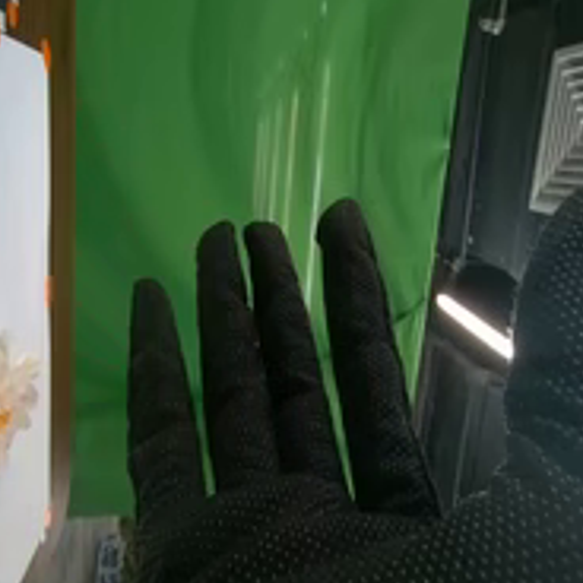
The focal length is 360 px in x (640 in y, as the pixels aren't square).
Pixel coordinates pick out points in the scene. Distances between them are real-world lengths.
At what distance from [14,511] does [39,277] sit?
0.466ft

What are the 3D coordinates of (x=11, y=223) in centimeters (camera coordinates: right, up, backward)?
(-26.4, 3.6, -32.7)

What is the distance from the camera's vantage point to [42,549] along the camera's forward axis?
434 mm

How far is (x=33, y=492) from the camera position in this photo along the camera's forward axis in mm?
403

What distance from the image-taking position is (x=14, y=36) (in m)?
0.320

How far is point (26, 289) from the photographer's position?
0.365m

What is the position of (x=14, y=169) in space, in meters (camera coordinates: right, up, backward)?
(-0.262, 0.065, -0.330)

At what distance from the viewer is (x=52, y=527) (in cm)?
46.3

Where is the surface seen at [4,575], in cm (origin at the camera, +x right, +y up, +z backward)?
(-28.7, -16.0, -34.6)

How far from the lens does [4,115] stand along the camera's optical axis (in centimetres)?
30.9

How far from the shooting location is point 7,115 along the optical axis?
1.034ft

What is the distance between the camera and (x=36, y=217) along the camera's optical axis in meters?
0.377

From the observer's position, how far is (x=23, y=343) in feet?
1.187
